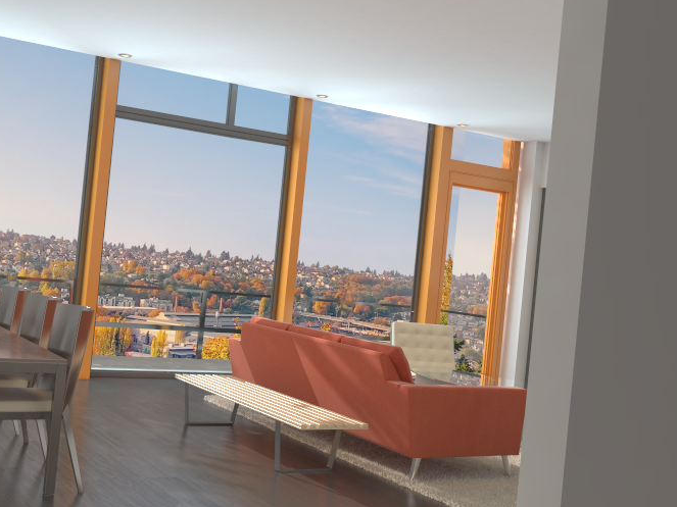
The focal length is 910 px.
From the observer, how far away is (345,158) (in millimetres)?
10489

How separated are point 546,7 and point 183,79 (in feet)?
14.8

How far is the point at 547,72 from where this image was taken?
780cm

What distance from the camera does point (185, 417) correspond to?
697 cm

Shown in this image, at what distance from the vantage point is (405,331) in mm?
9308

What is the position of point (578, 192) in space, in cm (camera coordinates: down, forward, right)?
(-23, 338, 88)

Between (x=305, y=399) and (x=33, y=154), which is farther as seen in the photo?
(x=33, y=154)

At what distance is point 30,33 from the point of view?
26.2 feet

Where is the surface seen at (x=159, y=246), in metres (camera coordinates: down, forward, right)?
(-0.07, 9.31, -1.85)

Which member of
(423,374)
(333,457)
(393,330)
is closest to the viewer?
(333,457)

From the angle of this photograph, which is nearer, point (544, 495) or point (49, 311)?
point (544, 495)

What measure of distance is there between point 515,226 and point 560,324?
28.0ft

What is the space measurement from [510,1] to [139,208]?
4675mm

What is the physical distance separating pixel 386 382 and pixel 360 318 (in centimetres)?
490

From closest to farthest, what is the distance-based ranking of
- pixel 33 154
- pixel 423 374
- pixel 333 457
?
1. pixel 333 457
2. pixel 423 374
3. pixel 33 154

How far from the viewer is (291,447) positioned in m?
6.51

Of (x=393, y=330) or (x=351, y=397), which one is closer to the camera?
(x=351, y=397)

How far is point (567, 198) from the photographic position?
3421mm

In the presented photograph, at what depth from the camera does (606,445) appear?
11.3 feet

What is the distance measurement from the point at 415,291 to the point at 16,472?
6.70 m

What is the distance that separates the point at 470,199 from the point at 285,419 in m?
6.34

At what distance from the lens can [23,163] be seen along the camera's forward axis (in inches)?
336

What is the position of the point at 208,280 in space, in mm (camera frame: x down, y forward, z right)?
(284, 9623, -1387)
